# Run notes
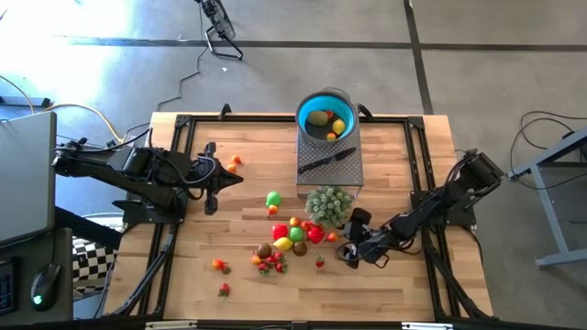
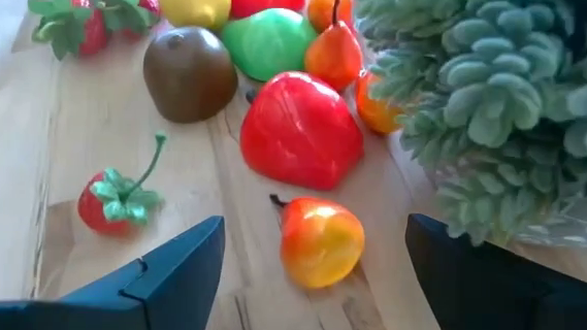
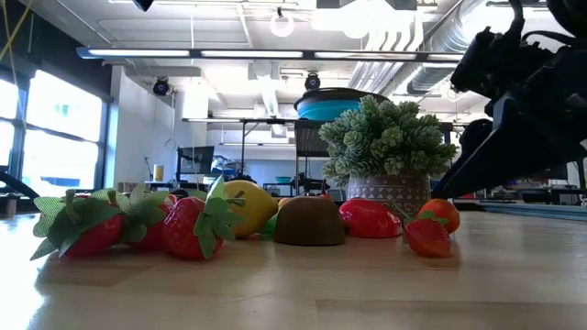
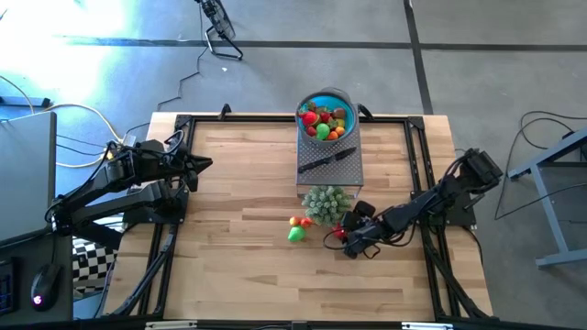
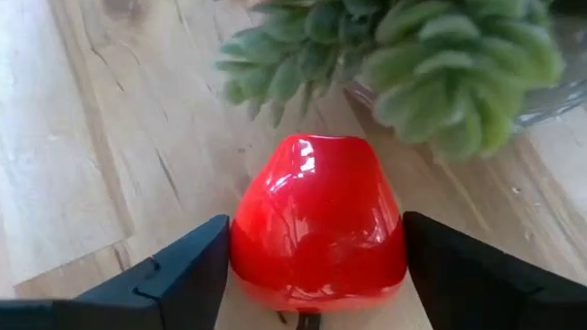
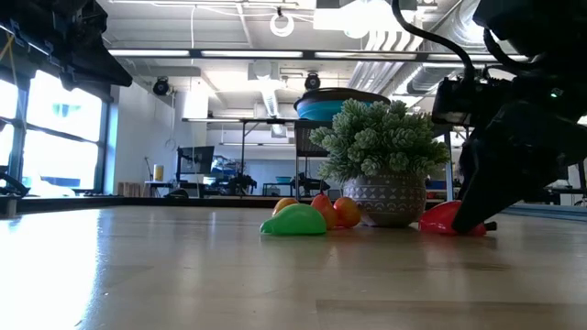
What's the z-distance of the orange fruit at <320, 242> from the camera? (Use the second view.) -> 11.4 centimeters or so.
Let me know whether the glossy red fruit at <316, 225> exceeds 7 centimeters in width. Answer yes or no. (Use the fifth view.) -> no
